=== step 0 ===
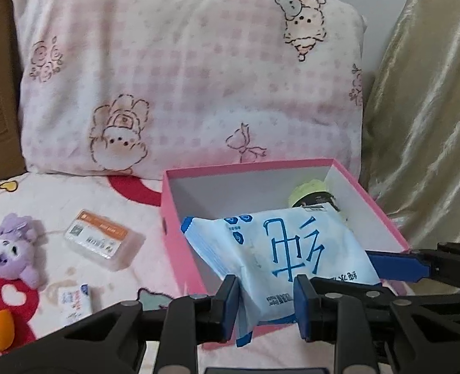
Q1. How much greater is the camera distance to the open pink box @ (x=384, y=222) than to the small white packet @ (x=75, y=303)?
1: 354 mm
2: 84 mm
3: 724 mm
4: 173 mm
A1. 2

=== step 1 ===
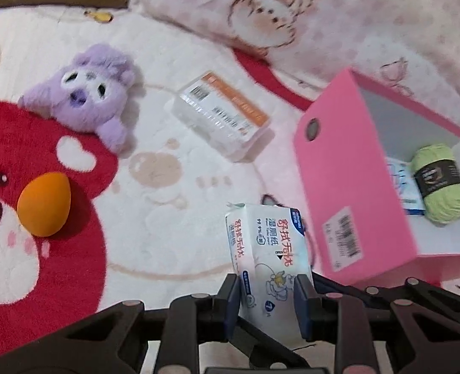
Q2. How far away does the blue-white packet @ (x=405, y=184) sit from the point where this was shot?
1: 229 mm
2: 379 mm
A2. 2

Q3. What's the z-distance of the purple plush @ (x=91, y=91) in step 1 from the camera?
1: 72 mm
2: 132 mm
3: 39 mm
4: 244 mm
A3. 4

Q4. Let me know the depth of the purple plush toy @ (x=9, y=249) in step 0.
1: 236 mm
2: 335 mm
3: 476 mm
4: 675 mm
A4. 2

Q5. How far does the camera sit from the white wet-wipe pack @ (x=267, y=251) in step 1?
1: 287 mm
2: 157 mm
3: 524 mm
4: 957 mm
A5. 2

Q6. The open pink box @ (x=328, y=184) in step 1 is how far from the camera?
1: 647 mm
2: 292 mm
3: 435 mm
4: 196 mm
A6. 2

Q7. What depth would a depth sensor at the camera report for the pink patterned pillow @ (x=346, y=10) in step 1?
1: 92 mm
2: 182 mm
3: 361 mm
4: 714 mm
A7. 3

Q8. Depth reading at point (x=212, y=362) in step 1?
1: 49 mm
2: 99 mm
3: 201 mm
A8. 3

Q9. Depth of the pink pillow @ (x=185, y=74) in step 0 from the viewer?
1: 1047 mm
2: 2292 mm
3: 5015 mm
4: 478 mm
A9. 4

